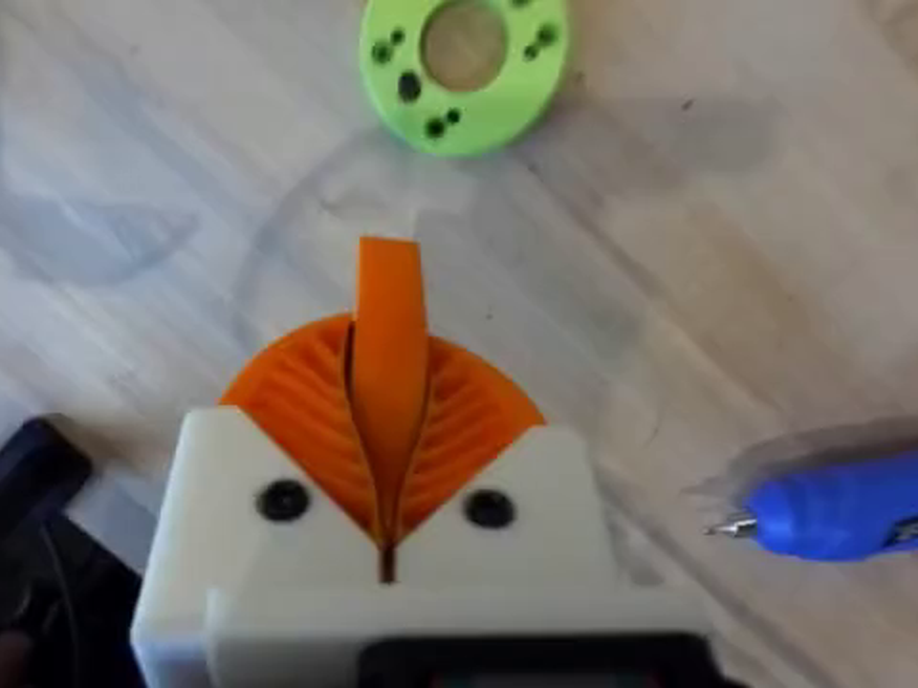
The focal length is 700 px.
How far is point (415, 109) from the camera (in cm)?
30.6
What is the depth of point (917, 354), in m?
0.336
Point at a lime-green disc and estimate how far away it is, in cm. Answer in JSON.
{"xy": [465, 67], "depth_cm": 31.2}
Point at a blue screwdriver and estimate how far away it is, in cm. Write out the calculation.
Location: (867, 505)
Edges: (836, 465), (849, 560)
Span in the image = sqrt((849 - 836)^2 + (560 - 465)^2) = 96 px
Actual span: about 4.4 cm
Distance = focal length * actual span / span in the image = 700 * 4.4 / 96 = 32.1 cm
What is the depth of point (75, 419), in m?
0.393
